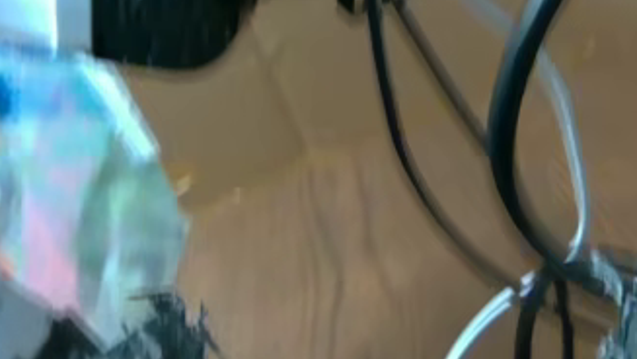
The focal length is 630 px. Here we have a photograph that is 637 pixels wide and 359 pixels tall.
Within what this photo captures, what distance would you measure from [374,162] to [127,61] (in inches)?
24.35

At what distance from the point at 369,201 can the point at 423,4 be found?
310mm

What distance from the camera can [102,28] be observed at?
0.901 ft

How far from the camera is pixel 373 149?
0.921 m

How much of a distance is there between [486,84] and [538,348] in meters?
0.545

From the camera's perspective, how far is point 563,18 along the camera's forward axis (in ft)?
2.930

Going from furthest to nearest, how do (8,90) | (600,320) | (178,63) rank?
(8,90), (600,320), (178,63)

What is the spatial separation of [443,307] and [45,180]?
674 mm

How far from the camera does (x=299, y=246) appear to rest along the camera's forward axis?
76.0cm

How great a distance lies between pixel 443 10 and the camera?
88.7cm

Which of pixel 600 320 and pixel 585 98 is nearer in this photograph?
pixel 600 320

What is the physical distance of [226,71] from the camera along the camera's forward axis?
919mm

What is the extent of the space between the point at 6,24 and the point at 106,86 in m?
0.673

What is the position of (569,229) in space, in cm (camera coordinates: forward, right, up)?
(56.4, 23.1, -4.6)

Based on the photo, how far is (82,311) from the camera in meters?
1.063

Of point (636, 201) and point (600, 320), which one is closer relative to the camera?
point (600, 320)

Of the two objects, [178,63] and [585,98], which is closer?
[178,63]

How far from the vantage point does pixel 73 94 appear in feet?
3.068

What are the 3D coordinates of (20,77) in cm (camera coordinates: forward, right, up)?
(92.3, -41.3, 14.5)

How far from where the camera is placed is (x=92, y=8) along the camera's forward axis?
27.2cm

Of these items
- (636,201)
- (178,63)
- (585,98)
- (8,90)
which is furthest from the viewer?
(8,90)

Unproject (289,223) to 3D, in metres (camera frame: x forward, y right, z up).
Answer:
(0.823, -0.034, -0.055)
